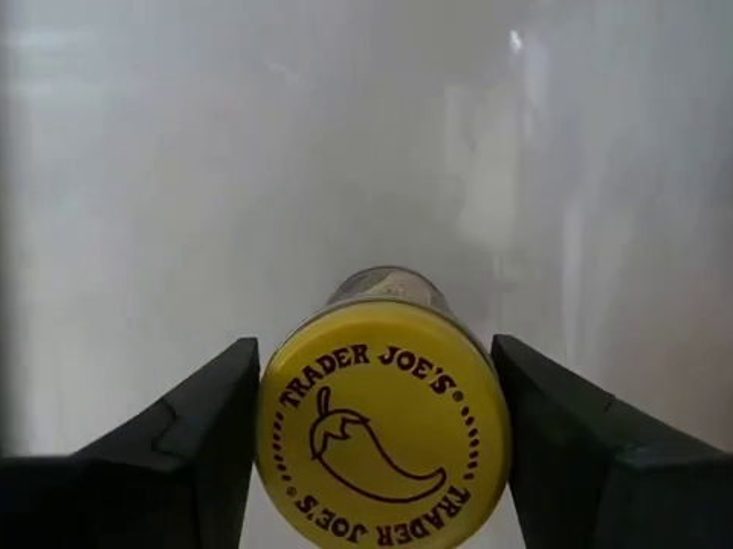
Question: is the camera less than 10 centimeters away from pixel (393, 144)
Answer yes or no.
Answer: no

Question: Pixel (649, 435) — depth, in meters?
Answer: 0.067 meters

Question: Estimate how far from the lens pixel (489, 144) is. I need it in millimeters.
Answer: 202 millimeters

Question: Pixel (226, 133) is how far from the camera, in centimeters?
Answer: 21.0 centimeters

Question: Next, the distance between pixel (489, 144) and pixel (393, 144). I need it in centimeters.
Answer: 3.8 centimeters

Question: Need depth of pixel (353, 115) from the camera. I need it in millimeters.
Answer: 205 millimeters

